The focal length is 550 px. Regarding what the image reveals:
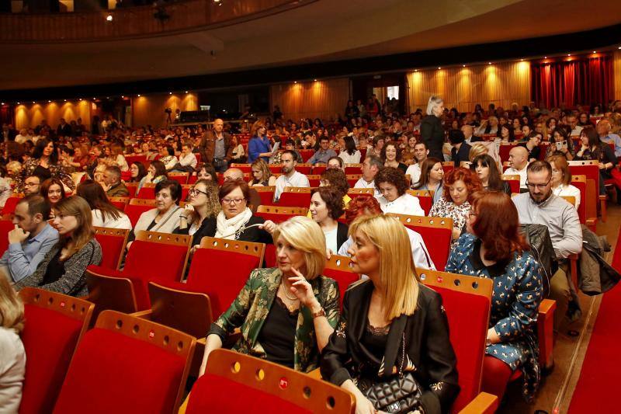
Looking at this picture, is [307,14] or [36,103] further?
[36,103]

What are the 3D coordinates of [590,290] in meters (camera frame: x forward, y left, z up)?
(3.51, -1.78, -0.53)

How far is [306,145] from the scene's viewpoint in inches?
477

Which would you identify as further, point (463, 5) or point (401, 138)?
point (463, 5)

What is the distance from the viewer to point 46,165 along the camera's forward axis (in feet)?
26.2

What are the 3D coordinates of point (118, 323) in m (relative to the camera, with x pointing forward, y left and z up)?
(1.78, 0.62, -0.37)

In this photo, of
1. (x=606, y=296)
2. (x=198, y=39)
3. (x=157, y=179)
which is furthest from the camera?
(x=198, y=39)

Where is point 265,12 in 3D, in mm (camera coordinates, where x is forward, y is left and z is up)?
(14422, 1185, 5085)

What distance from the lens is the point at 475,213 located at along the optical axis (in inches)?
101

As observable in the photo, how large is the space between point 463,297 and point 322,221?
157 cm

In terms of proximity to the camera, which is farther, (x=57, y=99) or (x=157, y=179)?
(x=57, y=99)

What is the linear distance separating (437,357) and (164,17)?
16.2m

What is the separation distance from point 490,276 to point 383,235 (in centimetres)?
86

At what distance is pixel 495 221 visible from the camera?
249 centimetres

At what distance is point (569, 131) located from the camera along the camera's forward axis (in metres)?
10.0

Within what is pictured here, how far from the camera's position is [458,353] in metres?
2.06

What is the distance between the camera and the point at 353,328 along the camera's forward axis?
1936 mm

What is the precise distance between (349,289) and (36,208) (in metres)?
2.59

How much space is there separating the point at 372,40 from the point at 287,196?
1039 centimetres

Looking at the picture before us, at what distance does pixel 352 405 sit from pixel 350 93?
59.8ft

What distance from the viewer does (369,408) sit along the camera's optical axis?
165cm

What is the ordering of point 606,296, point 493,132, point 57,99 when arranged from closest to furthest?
1. point 606,296
2. point 493,132
3. point 57,99

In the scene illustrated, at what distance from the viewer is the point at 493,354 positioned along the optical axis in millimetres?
2357
